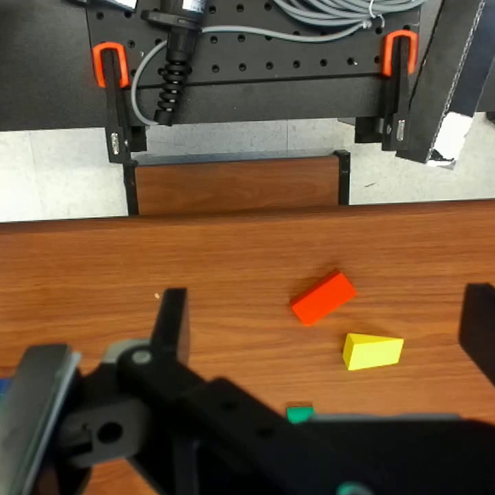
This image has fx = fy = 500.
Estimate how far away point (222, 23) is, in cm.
46.0
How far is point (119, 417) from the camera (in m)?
0.112
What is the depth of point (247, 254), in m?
0.497
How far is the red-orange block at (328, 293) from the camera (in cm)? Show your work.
Actual size ≈ 6.2 cm
Endpoints: (297, 316), (348, 280)
Apparent size = sqrt((348 - 297)^2 + (316 - 280)^2) = 62 px
Depth = focal length * actual size / apparent size = 500 * 6.2 / 62 = 50.0 cm
